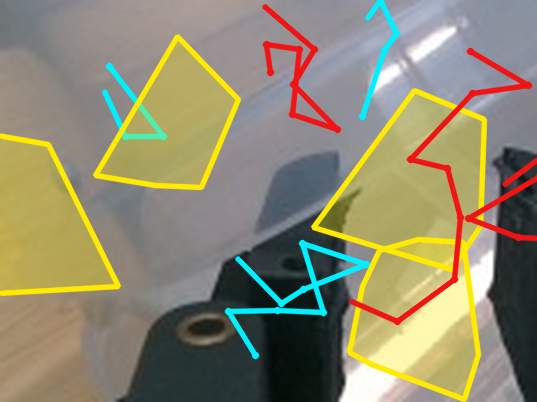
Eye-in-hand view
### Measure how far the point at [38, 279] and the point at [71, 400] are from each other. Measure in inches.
about 2.3 in

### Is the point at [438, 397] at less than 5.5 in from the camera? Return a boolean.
false

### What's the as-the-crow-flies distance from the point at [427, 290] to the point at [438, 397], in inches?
about 2.2 in

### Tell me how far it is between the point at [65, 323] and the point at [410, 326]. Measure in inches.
about 6.3 in

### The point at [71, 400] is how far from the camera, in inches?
about 12.6 in

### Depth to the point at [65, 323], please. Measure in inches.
about 13.4 in

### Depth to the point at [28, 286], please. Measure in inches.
about 13.8 in

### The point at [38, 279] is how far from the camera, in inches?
about 13.6 in

